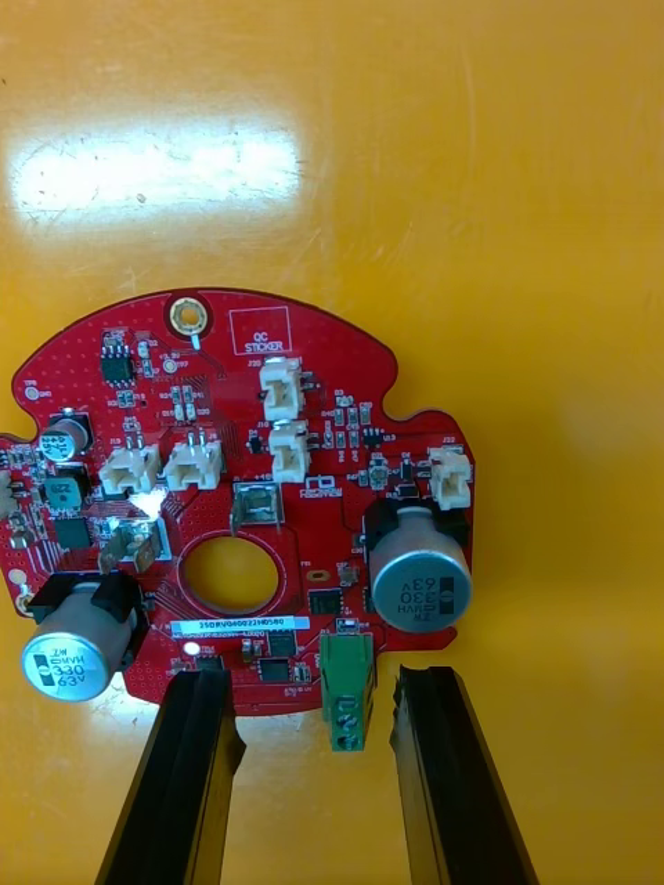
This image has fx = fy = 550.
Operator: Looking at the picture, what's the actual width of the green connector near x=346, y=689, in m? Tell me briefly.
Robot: Edge to edge, the green connector near x=346, y=689 spans 0.010 m.
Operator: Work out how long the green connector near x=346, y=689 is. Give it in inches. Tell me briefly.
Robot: Measured along its longest side, the green connector near x=346, y=689 is about 0.8 in.
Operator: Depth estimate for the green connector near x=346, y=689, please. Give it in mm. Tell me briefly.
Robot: From where the picture was taken, the green connector near x=346, y=689 is about 101 mm away.
